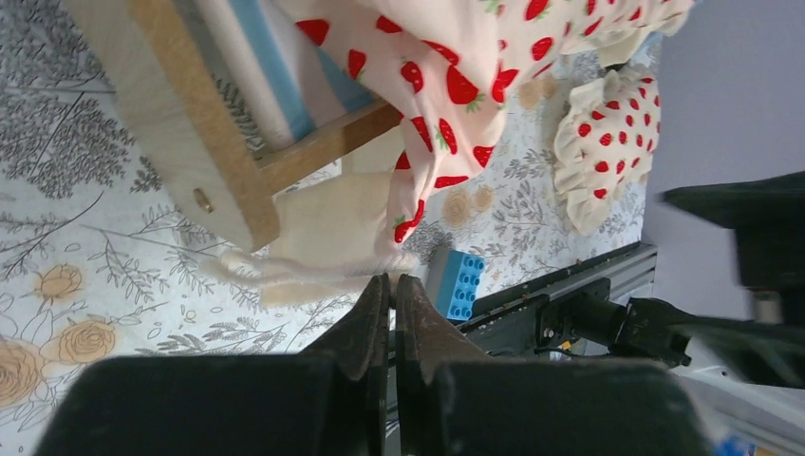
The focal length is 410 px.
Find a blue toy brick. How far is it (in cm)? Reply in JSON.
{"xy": [457, 268], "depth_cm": 38.8}
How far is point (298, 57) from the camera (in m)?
0.196
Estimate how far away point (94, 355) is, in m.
0.243
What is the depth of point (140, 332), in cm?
25.7
